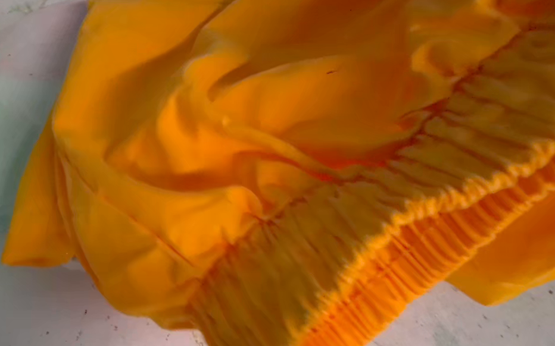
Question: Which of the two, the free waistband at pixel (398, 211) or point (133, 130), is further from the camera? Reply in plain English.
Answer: Between the free waistband at pixel (398, 211) and point (133, 130), the one lying at greater depth is point (133, 130).

